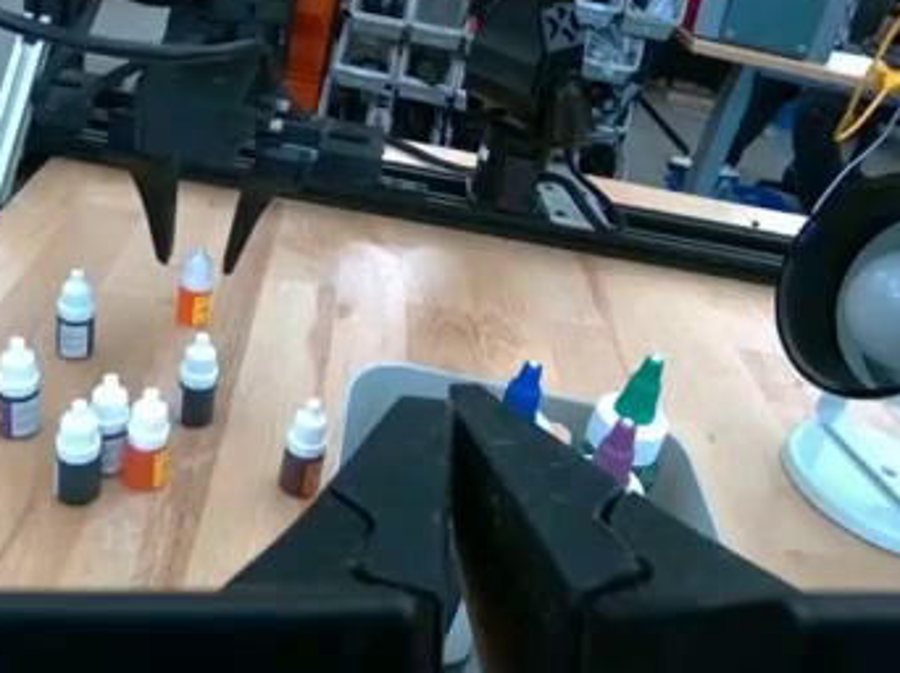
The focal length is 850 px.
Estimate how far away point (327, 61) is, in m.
2.38
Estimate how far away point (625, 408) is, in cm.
31.4
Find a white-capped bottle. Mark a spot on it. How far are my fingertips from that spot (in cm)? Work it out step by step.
Where the fingertips would meet: at (448, 414), depth ≈ 10.9 cm
White-capped bottle: at (77, 303), depth ≈ 43.2 cm
Ahead = object depth − fingertip depth = 43.2 − 10.9 = 32.3 cm
Right of the fingertips ≈ -15.7 cm
Down from the fingertips ≈ -0.1 cm
Distance = √(ahead² + right² + down²) = √(32.3² + (-15.7)² + (-0.1)²) = 35.9 cm
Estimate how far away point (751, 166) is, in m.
2.60
